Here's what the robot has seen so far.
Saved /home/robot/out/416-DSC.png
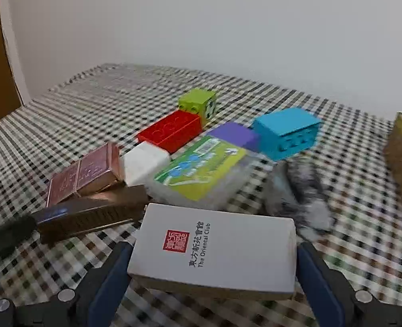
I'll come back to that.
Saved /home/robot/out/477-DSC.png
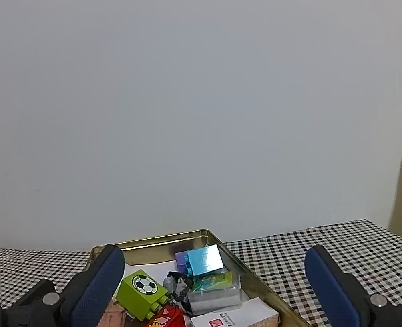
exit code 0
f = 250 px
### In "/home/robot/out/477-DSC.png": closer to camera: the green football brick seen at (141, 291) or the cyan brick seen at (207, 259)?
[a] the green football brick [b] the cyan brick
a

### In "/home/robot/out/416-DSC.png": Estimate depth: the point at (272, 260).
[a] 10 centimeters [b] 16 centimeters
a

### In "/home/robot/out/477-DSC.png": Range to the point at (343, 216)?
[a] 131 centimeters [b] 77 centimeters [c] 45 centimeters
c

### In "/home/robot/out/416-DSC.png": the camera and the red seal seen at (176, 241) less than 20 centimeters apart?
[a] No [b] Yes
b

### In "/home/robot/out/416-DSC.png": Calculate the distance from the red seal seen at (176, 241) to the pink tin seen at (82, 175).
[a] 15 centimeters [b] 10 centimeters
a

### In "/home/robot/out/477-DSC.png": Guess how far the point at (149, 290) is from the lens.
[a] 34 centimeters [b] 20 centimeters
b

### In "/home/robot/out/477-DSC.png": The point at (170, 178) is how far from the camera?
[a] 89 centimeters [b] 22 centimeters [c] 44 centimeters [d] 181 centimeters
c

